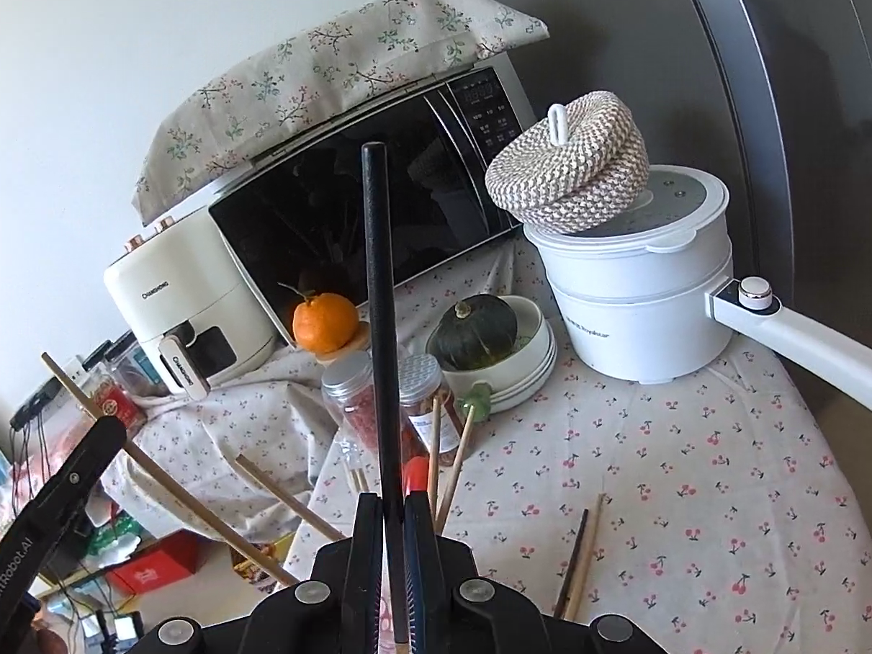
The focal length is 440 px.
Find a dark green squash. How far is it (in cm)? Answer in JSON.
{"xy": [478, 333], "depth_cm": 49.0}
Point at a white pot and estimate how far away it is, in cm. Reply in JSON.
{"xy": [644, 296], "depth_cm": 35.7}
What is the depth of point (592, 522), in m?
0.355
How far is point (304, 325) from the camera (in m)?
0.524
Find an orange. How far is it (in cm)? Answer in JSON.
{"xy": [324, 319], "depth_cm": 51.6}
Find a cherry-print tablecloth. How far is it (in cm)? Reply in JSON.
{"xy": [716, 534], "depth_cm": 28.0}
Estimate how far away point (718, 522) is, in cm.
28.5
